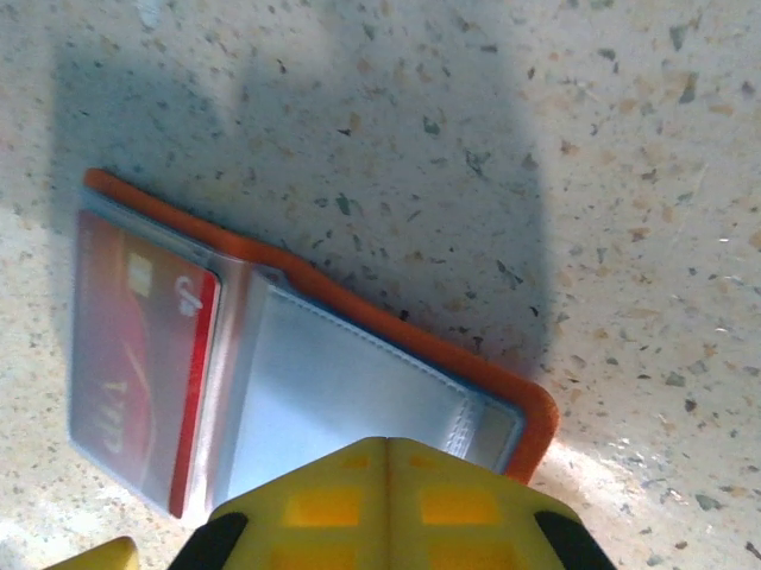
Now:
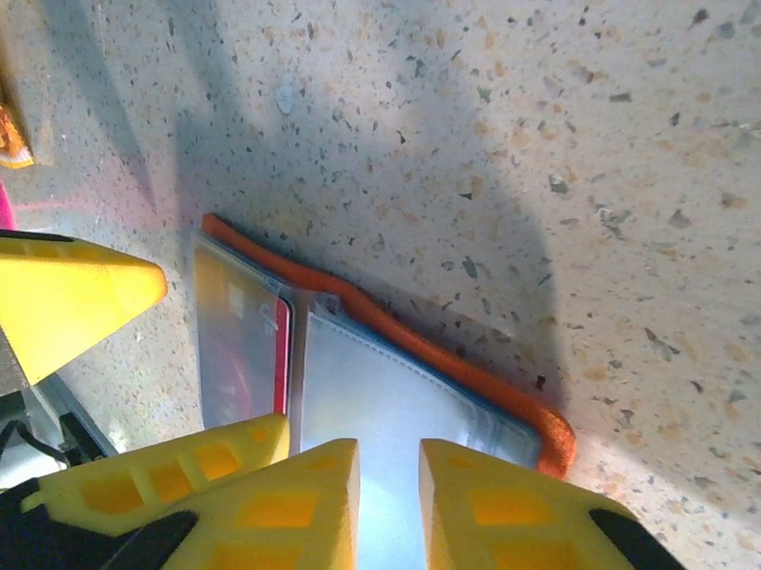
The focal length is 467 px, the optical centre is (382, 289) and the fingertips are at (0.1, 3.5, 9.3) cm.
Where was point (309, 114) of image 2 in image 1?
[179, 31]
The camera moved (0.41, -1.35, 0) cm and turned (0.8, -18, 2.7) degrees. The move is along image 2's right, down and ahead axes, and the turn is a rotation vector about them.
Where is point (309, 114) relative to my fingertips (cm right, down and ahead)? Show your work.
Match in image 1: (179, 31)
Lens distortion: small
Corrected for the turn = (179, 31) rotated by (-0.8, 18, -2.7) degrees = (327, 66)
Parallax in y = 66 - 114 = -48 px
Pixels from centre = 66 - 289 = -223 px
Depth = (focal length * move down - pixels from centre * move ahead) / parallax = (467 * (-1.35) - (-223) * 0) / (-48) = (-630.45 - 0) / (-48) = -630.45 / (-48) = 13.1 cm
Right of the camera = (x - centre x) * depth / focal length = (309 - 382) * 13.1 / 467 = -2.0 cm
Down from the camera = (y - centre y) * depth / focal length = (114 - 289) * 13.1 / 467 = -4.9 cm
Offset = (right, down, depth) - fingertips = (-2.0, -4.9, 13.1) - (0.1, 3.5, 9.3) = (-2.1, -8.4, 3.8) cm
Would the fingertips close on that exact spot? no
